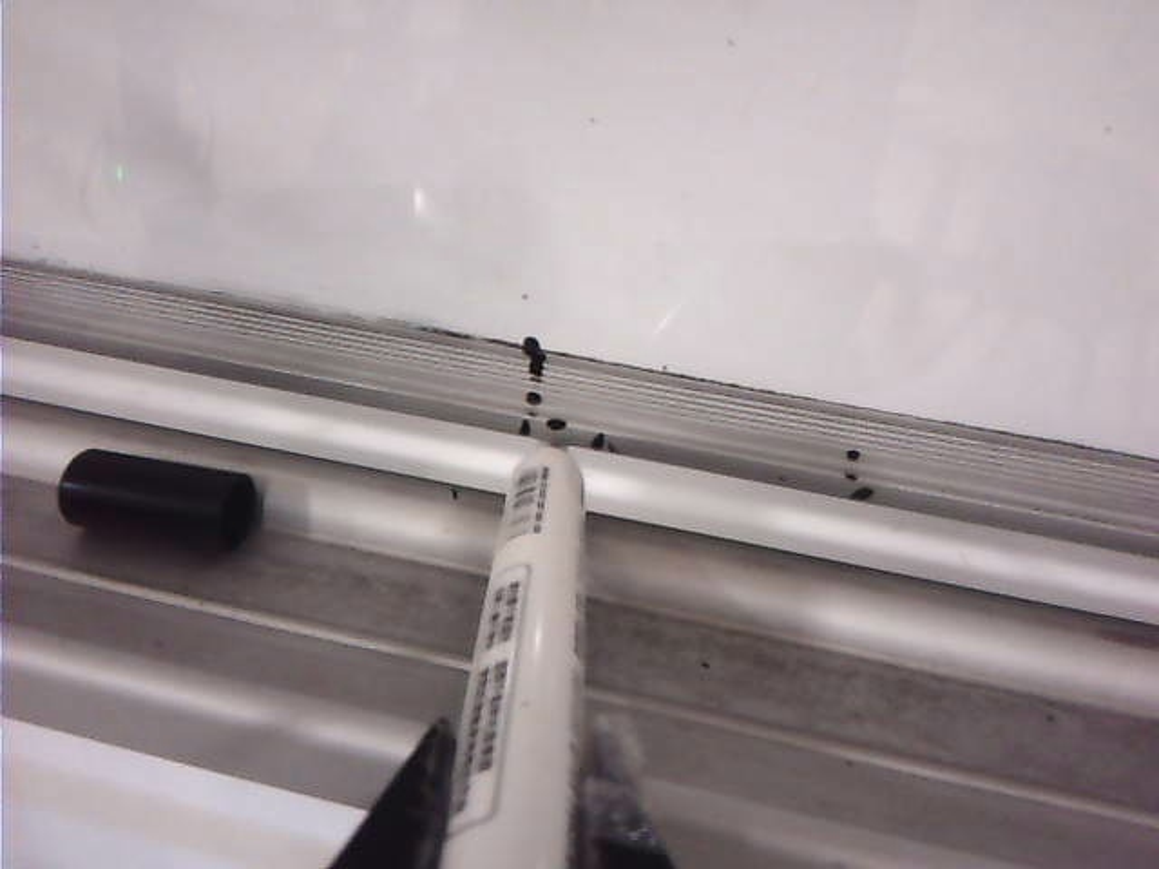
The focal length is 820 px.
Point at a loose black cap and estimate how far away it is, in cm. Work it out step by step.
Position in the image: (158, 498)
Opposite edges: (152, 541), (168, 461)
Apparent size = sqrt((168 - 152)**2 + (541 - 461)**2) = 82 px
Actual size ~ 1.5 cm
Distance from the camera = focal length * actual size / apparent size = 820 * 1.5 / 82 = 15.0 cm
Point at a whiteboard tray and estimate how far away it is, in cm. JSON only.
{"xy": [904, 560], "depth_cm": 16.1}
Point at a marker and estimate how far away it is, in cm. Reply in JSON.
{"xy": [518, 672], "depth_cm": 10.4}
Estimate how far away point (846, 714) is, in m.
0.14
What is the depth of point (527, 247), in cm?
15.3
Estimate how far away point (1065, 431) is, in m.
0.15
